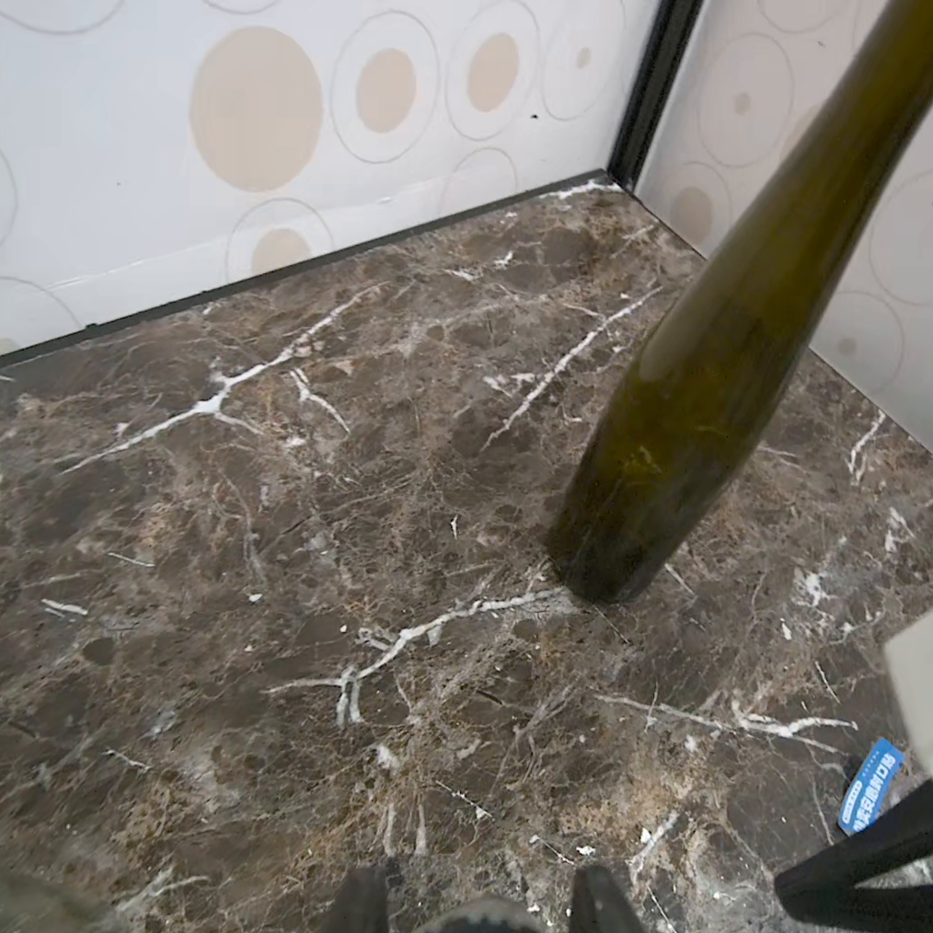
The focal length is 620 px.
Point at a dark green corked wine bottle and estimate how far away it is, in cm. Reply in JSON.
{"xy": [693, 404], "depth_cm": 28.0}
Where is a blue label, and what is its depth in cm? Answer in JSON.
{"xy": [882, 768], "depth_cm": 37.7}
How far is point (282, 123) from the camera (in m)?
0.476
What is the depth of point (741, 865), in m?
0.344
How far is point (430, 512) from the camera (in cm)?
42.6
